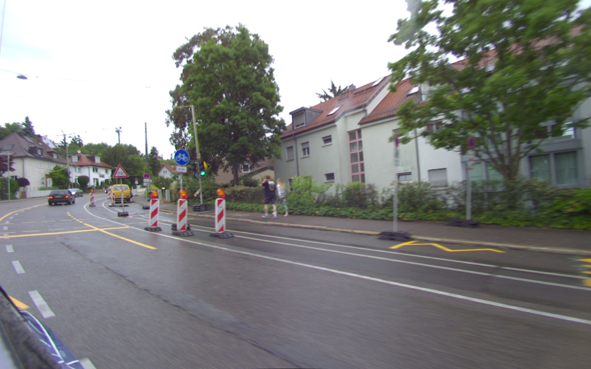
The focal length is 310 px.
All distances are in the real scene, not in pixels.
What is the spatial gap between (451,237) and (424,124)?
4.14m

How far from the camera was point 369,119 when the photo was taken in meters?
20.3

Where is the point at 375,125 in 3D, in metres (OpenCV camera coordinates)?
(5.52, -3.64, 20.02)

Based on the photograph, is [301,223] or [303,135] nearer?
[301,223]

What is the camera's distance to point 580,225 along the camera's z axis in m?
7.96

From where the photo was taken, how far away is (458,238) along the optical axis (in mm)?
7805

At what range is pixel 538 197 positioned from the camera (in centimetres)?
857

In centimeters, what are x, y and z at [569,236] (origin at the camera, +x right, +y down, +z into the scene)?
(698, 129, 770)

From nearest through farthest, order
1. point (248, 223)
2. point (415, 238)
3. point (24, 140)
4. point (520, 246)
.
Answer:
point (520, 246), point (415, 238), point (248, 223), point (24, 140)

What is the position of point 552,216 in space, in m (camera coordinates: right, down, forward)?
(7.13, 0.89, 8.39)

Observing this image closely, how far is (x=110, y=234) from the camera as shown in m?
10.7

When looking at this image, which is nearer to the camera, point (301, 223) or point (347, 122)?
point (301, 223)

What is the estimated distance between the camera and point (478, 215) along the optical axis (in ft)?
31.4

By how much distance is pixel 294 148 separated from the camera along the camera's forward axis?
83.9 ft

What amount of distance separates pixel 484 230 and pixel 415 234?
73.9 inches

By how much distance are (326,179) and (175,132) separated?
12267 millimetres

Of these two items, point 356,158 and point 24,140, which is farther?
point 24,140

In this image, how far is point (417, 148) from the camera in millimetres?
17928

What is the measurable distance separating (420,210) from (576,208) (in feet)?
13.4

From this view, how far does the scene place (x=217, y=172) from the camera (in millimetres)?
29501

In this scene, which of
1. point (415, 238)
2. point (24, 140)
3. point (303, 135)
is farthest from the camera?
point (24, 140)

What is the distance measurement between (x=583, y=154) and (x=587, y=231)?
6875 mm

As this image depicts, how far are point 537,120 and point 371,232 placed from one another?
18.7ft
